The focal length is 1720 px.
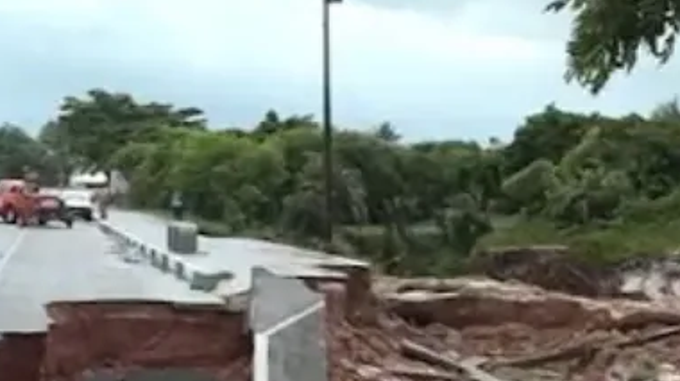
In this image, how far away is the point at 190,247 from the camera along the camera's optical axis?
3228cm

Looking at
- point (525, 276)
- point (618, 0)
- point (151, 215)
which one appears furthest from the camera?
point (151, 215)

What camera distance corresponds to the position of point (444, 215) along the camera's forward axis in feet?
207

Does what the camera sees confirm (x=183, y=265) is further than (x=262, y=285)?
Yes

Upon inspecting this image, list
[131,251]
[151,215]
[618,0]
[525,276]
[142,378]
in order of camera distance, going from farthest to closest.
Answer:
[151,215], [525,276], [131,251], [142,378], [618,0]

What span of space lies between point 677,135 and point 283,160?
1496cm

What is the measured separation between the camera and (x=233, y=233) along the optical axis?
5515 cm

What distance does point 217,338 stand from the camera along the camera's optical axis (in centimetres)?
1787

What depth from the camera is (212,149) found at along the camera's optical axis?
70.4m

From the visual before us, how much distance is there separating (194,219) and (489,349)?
36.8 meters

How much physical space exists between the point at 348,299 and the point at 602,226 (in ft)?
109

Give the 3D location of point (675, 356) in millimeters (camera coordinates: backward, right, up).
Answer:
(-27295, 5290, -2625)

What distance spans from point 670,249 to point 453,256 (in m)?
8.72

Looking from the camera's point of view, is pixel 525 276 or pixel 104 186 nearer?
pixel 525 276

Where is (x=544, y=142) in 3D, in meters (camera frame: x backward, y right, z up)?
(-68.39, 8.10, 1.91)

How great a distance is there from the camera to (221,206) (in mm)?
64166

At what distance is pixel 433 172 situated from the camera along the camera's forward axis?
214ft

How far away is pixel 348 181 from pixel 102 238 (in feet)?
62.6

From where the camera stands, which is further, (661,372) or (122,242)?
(122,242)

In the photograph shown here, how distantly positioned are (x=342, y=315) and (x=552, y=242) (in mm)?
33329

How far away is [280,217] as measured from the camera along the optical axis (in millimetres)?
60558

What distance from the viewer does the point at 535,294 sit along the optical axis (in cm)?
3302

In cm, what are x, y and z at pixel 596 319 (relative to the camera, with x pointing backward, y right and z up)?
(-3005, 446, -224)
